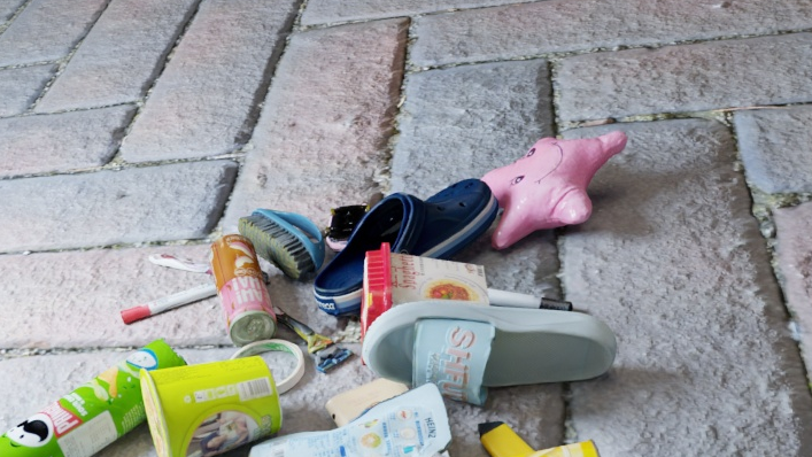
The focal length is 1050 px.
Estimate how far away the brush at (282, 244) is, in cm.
130.0
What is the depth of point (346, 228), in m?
1.290
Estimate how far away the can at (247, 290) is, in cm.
121.8
